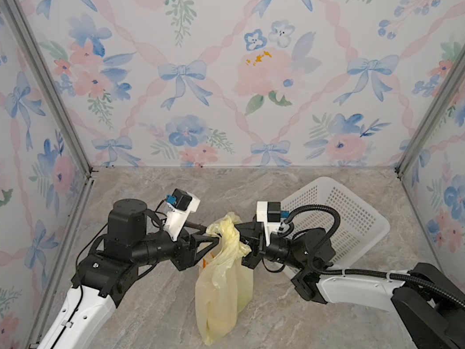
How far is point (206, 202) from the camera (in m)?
1.144
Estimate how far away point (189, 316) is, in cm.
89.2
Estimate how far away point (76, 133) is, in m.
1.138
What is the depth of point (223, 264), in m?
0.649
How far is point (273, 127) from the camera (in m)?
1.135
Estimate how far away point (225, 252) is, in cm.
66.7
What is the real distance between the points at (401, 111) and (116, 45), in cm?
91.1
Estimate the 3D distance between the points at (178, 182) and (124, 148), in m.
0.236
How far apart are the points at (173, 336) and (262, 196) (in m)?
0.548
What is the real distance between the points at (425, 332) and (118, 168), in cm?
108.3
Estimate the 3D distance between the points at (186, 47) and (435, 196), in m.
0.919
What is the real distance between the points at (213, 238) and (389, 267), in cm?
61.2
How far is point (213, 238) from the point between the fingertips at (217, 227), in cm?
2.7
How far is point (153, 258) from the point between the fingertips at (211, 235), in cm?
14.6
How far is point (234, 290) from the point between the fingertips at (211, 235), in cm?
14.7
